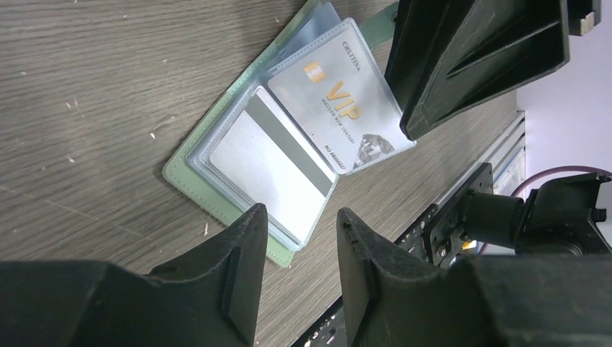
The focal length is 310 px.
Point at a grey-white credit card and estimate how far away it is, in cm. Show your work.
Pixel: (328, 86)
Opposite edges: (307, 46), (369, 163)
Span in the image = √((369 − 307)² + (163 − 46)²) = 132 px
True span ≈ 8.2 cm
Distance from the camera = focal length × true span / span in the image = 310 × 8.2 / 132 = 19.3 cm
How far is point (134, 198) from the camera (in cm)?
14.8
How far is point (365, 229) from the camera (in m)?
0.11
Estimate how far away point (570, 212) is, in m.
0.30
